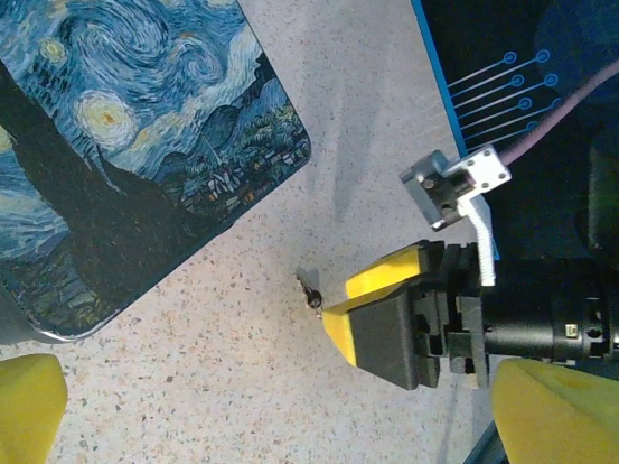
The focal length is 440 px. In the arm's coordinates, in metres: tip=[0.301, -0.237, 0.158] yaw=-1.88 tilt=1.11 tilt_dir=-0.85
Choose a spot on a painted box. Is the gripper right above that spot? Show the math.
Painted box: pixel (105, 116)
Where the gripper would land: (118, 386)
Offset right in the picture ≈ -0.022 m
Offset up in the picture ≈ 0.094 m
Picture right, in the arm's axes = (cos(yaw), sin(yaw)) = (cos(-1.88), sin(-1.88)) = (-0.304, -0.953)
Picture up, in the arm's axes = (-sin(yaw), cos(yaw)) = (0.953, -0.304)
Move = offset right × picture right + offset up × picture up = -0.022 × (-0.304, -0.953) + 0.094 × (0.953, -0.304) = (0.096, -0.008) m
Target = tip + move = (0.301, -0.237) + (0.096, -0.008) = (0.397, -0.245) m
Distance to move = √(0.096² + (-0.008)²) = 0.096 m
Lined up (within 0.02 m)? 0.096 ≥ 0.02, so no
